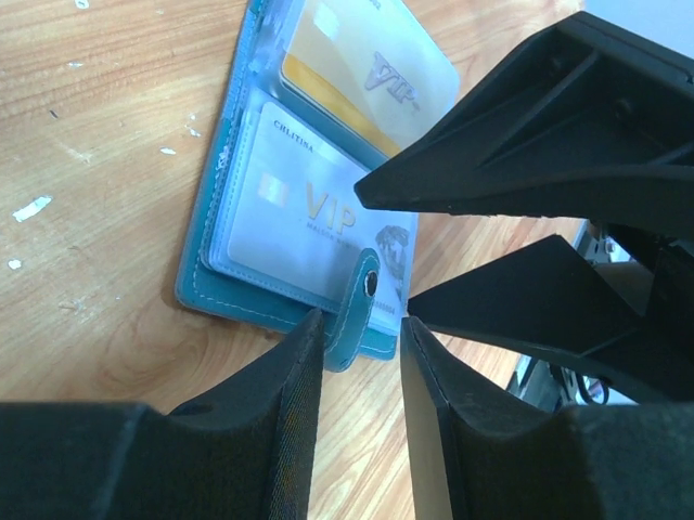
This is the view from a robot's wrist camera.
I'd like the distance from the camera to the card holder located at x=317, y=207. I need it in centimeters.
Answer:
16.2 centimeters
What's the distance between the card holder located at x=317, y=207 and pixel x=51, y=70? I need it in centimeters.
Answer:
8.2 centimeters
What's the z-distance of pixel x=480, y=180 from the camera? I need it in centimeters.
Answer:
13.1 centimeters
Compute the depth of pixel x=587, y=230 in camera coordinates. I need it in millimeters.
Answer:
451 millimeters
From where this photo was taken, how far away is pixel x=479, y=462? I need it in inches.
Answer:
1.8 inches
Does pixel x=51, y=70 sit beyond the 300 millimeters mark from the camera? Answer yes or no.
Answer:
No
